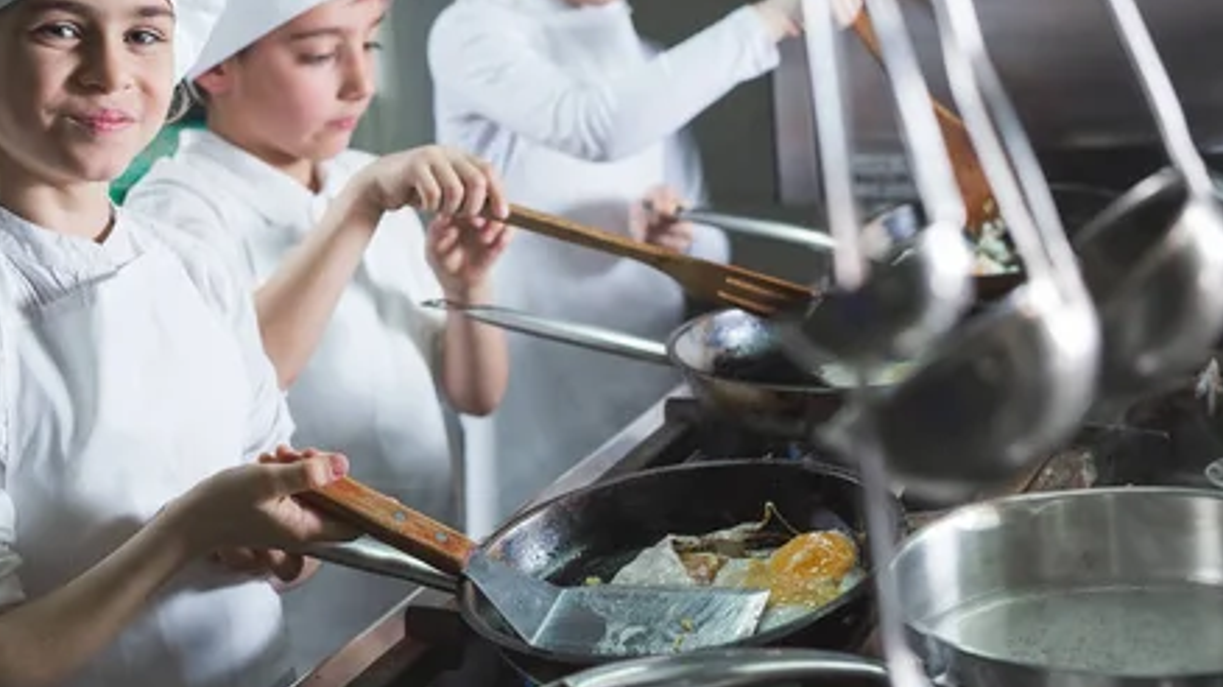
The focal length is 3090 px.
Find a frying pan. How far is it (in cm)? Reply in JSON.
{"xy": [635, 529], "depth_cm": 223.7}
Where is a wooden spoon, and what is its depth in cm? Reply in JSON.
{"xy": [674, 266], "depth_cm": 255.4}
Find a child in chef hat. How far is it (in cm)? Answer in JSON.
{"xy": [336, 210], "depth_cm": 265.1}
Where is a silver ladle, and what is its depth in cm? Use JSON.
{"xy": [931, 258], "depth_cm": 161.0}
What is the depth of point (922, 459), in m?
1.607
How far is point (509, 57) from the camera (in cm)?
321.4
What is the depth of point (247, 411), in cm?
243.0
